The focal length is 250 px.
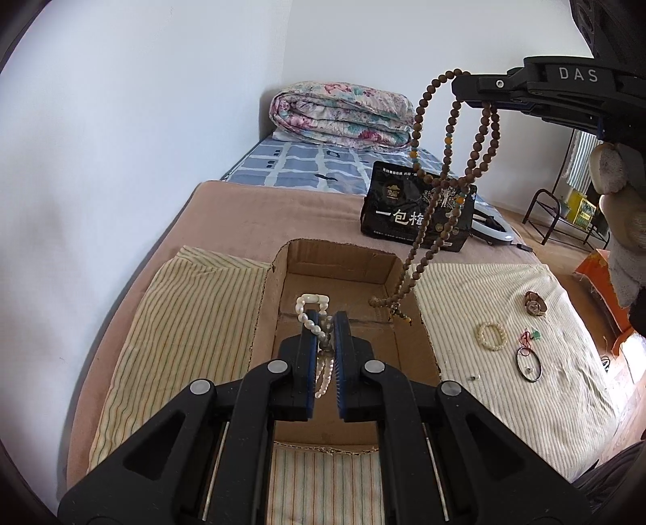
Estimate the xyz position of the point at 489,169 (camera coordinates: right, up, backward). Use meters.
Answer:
(1.364, 0.703, -1.623)

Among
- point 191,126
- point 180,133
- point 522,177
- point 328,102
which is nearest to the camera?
point 180,133

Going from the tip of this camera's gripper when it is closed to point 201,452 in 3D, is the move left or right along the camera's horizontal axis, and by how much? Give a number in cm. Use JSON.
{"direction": "left", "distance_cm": 3.3}

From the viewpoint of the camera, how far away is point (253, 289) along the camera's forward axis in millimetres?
338

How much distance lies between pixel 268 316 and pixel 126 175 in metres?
0.307

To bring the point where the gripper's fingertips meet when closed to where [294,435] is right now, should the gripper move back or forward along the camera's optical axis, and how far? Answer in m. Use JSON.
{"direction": "forward", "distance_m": 0.062}

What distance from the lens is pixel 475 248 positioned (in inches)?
20.69

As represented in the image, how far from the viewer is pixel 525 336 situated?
316 millimetres

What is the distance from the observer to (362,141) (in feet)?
3.653

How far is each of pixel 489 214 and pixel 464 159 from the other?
1.222 meters

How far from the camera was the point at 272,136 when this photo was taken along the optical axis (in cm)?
108.9

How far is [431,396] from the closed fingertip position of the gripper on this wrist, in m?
0.074

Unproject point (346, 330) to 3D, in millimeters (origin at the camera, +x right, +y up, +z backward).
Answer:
(10, -33, -105)

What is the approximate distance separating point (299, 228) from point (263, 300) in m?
0.253

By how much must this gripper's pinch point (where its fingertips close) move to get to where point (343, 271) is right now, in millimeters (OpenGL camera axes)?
(31, 10, -237)

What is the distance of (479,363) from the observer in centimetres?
27.9

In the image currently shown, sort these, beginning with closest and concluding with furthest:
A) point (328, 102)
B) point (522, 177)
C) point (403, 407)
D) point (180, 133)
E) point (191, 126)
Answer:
point (403, 407) → point (180, 133) → point (191, 126) → point (328, 102) → point (522, 177)

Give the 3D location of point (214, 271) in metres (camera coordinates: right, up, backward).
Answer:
(-0.164, -0.026, -0.351)

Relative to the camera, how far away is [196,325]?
274 millimetres

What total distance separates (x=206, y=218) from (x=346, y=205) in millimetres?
320

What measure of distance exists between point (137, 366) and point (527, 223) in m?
2.552

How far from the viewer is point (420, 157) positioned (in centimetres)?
128.3

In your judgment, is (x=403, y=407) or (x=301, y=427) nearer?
(x=403, y=407)

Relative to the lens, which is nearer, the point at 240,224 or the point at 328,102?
the point at 240,224

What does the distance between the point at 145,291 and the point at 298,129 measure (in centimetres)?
100.6

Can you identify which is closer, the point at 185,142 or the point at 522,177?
the point at 185,142

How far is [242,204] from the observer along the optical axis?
527mm
